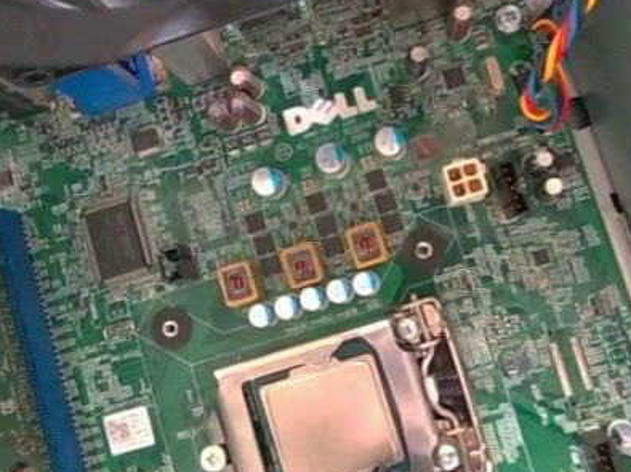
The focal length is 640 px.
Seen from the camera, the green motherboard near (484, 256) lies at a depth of 0.176 m.
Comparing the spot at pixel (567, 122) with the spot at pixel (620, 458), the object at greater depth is the spot at pixel (567, 122).
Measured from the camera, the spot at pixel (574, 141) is 0.175 m away.
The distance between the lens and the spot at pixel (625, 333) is 0.169 m.
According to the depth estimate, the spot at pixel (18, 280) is 0.184 m from the camera.
